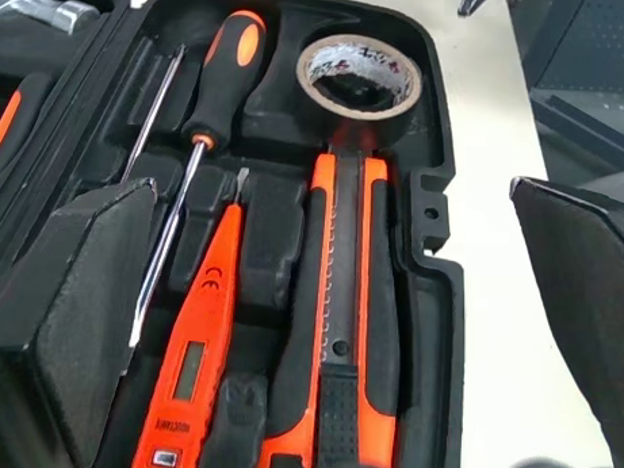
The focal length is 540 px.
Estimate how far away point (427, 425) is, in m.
0.147
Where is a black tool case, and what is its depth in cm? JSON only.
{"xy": [433, 231], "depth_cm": 18.2}
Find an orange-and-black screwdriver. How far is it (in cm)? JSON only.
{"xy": [224, 85], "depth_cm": 22.3}
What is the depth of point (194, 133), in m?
0.211
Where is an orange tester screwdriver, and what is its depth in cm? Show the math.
Location: (198, 344)
Opposite edges: (175, 324), (229, 340)
Span in the image = √((229 − 175)² + (340 − 324)²) = 56 px
Physical span ≈ 1.7 cm
Depth = focal length × physical span / span in the image = 540 × 1.7 / 56 = 16.4 cm
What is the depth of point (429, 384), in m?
0.154
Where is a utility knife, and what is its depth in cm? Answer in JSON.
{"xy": [347, 291], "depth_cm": 17.3}
